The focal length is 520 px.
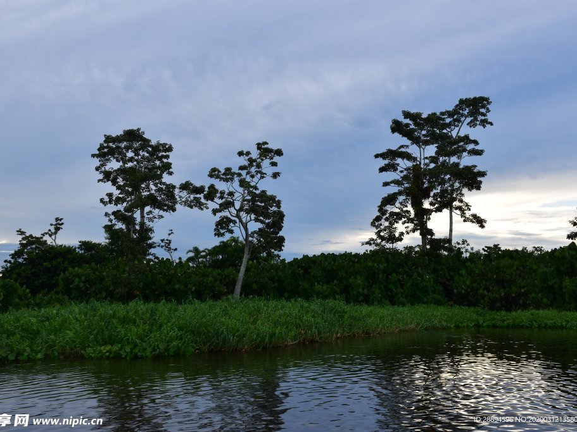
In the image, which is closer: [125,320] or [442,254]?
[125,320]

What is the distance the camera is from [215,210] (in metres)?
27.7

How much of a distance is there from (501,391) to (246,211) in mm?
20139

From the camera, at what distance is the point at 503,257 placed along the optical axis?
28364mm

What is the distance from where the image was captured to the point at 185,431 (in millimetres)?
6625

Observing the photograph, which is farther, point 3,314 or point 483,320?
point 483,320

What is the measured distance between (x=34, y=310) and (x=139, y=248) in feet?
30.0

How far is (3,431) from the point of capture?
6.95 metres

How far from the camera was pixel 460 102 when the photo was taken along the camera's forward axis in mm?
38668

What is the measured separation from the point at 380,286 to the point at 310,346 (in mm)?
14180

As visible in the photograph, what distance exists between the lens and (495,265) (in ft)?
88.5

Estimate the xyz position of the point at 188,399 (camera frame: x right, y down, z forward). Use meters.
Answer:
(-1.59, 2.92, 8.33)

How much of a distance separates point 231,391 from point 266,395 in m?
0.69

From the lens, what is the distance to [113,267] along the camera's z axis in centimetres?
2599

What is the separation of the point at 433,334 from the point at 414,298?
1094 centimetres

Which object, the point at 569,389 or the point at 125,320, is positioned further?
the point at 125,320

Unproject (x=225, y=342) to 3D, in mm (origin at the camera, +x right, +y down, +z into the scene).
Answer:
(-1647, 3295, 13632)

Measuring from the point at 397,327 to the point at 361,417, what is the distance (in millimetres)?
11866

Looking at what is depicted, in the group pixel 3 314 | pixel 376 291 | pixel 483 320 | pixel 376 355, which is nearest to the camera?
pixel 376 355

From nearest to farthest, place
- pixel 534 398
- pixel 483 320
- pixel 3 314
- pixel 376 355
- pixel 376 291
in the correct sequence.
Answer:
pixel 534 398 < pixel 376 355 < pixel 3 314 < pixel 483 320 < pixel 376 291

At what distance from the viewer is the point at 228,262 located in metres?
35.5

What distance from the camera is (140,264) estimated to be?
2528cm

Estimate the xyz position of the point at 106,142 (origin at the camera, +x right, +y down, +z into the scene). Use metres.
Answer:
(-14.70, -5.92, 42.32)
